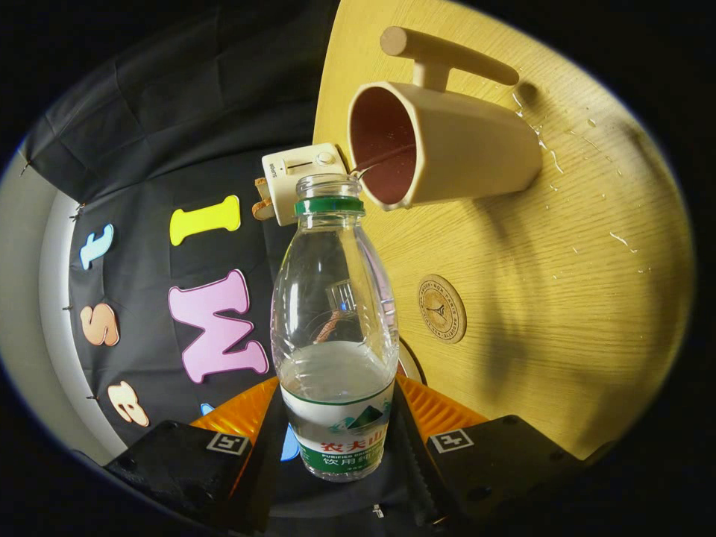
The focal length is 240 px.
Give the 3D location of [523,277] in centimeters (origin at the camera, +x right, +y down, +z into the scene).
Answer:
(13.7, 0.6, 16.8)

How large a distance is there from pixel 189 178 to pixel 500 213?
1076 millimetres

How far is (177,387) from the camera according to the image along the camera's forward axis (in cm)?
53.2

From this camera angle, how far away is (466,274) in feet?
0.78

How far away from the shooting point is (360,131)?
0.13 meters

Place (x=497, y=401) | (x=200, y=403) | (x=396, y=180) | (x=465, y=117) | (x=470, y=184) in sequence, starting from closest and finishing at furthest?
(x=465, y=117)
(x=470, y=184)
(x=396, y=180)
(x=497, y=401)
(x=200, y=403)

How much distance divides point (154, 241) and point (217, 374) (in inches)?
23.46

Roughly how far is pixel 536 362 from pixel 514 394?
6.4 centimetres

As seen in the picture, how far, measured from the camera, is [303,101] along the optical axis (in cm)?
69.8

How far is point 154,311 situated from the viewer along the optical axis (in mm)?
596

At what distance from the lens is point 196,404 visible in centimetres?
52.6

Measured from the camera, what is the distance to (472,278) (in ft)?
0.76

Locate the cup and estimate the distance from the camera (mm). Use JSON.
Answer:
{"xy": [448, 145], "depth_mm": 82}

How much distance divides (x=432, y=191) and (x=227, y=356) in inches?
28.34

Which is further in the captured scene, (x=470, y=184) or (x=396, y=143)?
(x=396, y=143)

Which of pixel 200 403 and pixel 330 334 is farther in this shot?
pixel 200 403

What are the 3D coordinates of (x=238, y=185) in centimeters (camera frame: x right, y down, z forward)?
(-43.8, -36.1, 78.4)

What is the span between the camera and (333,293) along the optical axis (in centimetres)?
9.8
